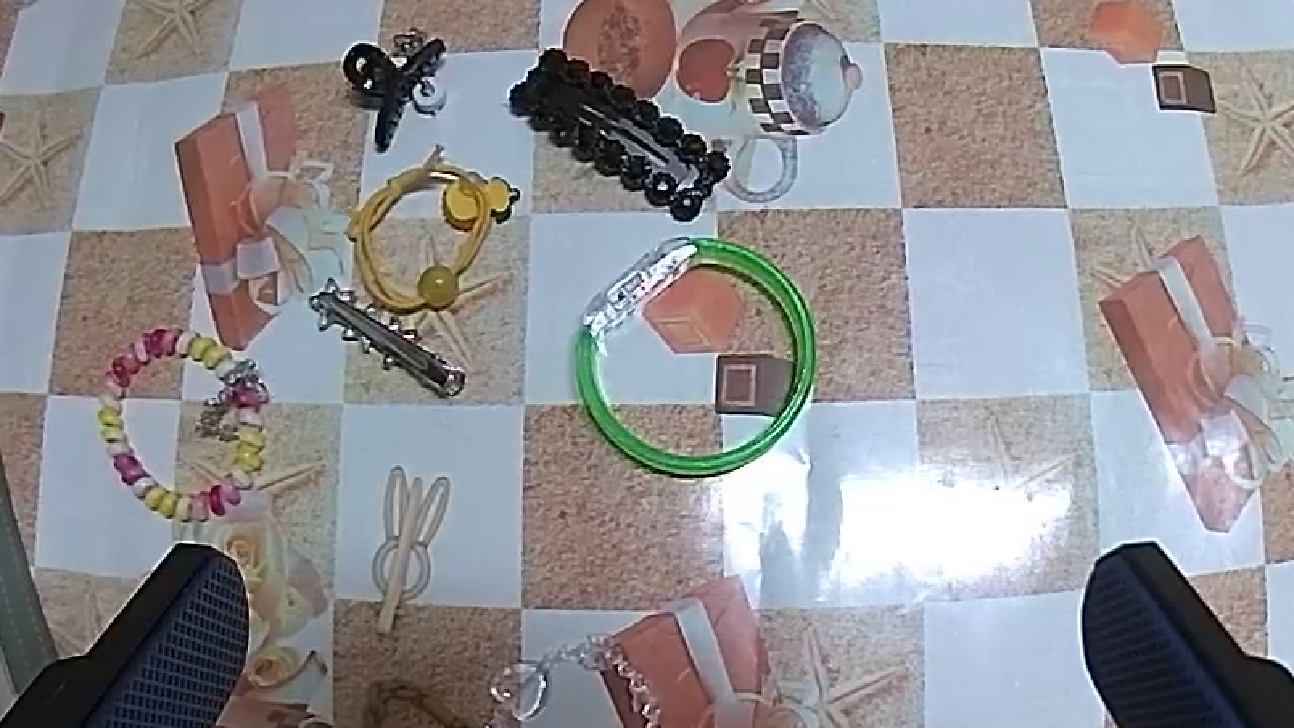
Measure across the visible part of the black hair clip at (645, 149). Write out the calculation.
Real size ~ 8.0 cm
Endpoints: (527, 76), (712, 191)
Size in the image = sqrt((712 - 527)**2 + (191 - 76)**2) = 218 px
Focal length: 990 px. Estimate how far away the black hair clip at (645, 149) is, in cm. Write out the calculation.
Distance = focal length * real size / size in the image = 990 * 8.0 / 218 = 36.3 cm
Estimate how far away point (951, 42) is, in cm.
35.9
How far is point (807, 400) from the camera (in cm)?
32.0
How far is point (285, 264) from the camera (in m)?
0.343
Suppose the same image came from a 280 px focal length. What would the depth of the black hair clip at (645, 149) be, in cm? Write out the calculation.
Distance = focal length * real size / size in the image = 280 * 8.0 / 218 = 10.3 cm
